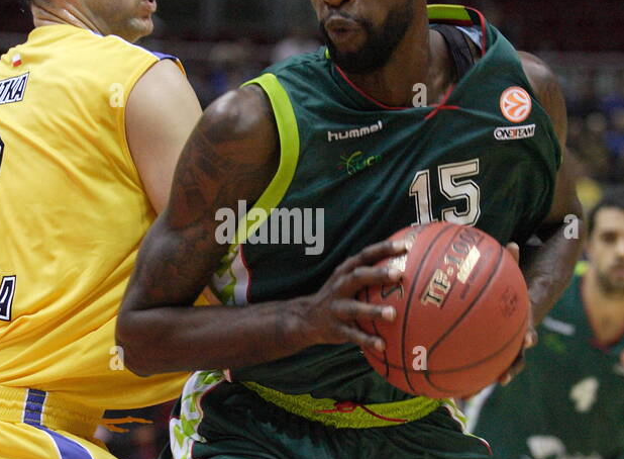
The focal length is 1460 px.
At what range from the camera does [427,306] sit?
2.73m

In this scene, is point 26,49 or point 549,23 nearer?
point 26,49

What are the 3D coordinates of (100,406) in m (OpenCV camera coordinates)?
(-0.47, 0.39, 3.24)

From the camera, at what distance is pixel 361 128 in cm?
303

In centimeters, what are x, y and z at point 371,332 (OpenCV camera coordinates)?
(11, 19, 272)

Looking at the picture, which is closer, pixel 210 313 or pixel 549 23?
pixel 210 313

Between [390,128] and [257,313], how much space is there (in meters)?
0.50

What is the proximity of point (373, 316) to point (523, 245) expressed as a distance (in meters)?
0.86

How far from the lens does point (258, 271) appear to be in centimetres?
305

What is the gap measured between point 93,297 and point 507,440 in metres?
2.80

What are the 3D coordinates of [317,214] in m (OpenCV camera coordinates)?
(0.01, -0.03, 3.04)

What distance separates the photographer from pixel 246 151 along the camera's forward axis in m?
2.89

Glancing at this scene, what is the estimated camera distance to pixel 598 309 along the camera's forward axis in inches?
223

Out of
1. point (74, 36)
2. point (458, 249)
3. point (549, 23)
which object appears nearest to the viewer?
point (458, 249)

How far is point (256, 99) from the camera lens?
294 cm

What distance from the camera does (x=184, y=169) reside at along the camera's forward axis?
2.89 metres

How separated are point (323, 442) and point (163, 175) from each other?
67 cm

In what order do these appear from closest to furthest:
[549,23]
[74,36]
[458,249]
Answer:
1. [458,249]
2. [74,36]
3. [549,23]

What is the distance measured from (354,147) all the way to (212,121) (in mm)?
325

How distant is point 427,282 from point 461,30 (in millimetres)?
776

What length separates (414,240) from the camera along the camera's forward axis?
2.79 m

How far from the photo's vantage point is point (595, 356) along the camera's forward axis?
18.5ft
